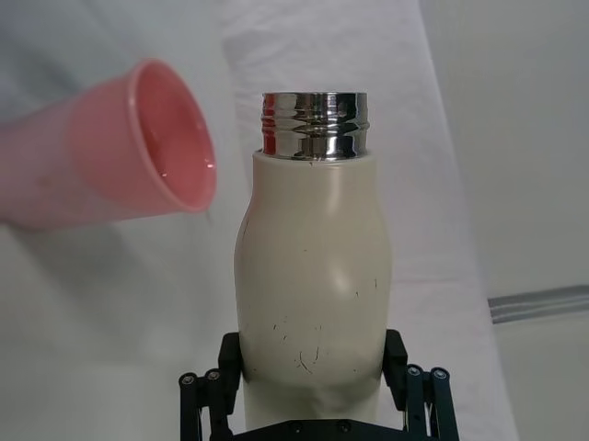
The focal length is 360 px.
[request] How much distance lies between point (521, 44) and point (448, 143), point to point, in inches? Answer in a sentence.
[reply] distance from point (521, 44) to point (448, 143) is roughly 15.0 in
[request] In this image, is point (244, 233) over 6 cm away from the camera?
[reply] yes
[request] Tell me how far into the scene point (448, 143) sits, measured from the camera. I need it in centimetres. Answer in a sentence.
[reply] From where the picture was taken, point (448, 143) is about 54.6 cm away.
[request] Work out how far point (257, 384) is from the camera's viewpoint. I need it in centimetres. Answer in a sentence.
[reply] The distance from the camera to point (257, 384) is 15.2 cm.
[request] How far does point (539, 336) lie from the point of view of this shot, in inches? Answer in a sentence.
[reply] Relative to the camera, point (539, 336) sits at a depth of 28.3 in.
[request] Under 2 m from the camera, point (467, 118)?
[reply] yes
